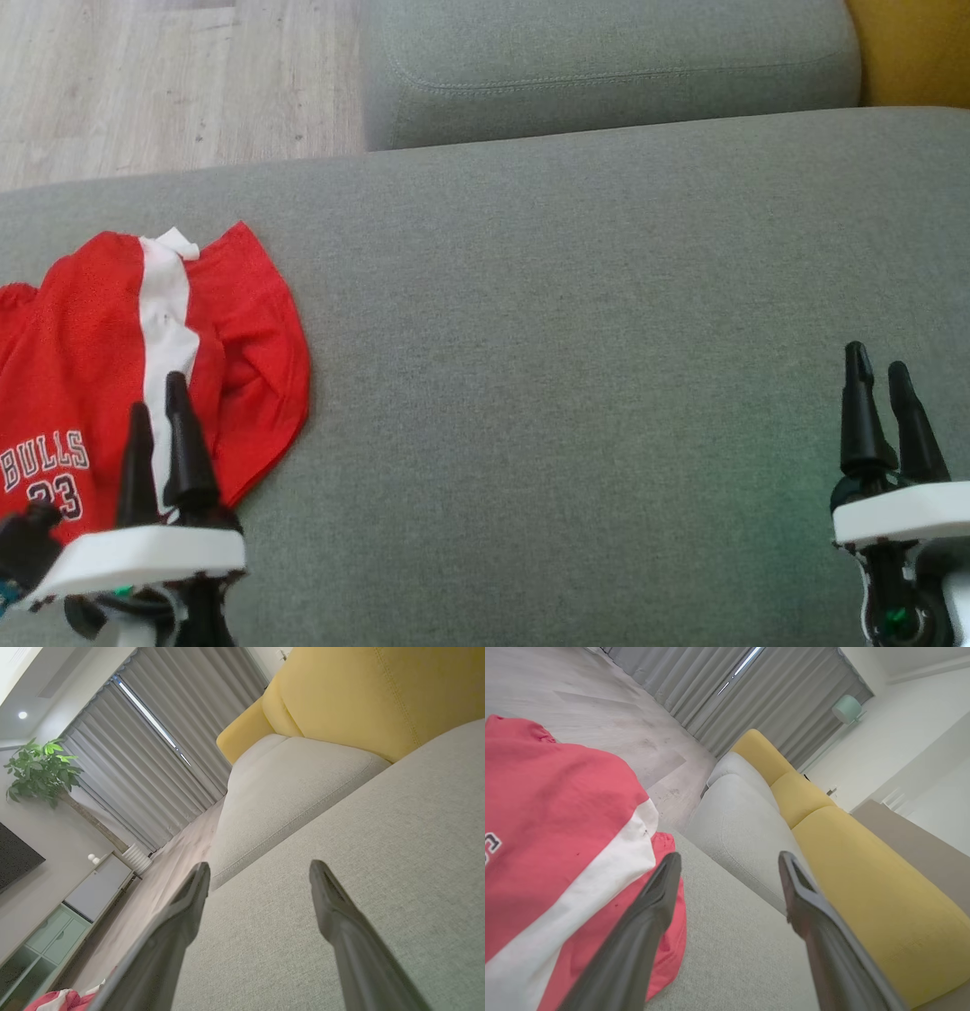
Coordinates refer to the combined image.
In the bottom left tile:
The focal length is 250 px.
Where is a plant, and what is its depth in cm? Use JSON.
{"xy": [41, 768], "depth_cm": 265.8}
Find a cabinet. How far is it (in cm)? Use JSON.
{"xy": [33, 956], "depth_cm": 173.8}
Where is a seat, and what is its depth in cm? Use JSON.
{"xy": [437, 858], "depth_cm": 22.2}
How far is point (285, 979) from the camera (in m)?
0.23
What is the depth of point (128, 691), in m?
3.09
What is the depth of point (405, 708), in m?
0.48
